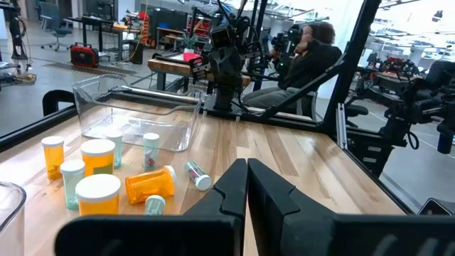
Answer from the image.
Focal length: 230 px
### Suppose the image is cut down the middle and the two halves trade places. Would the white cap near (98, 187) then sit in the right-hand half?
yes

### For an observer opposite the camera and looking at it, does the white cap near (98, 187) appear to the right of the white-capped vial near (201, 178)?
yes

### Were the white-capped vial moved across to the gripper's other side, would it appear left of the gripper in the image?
no

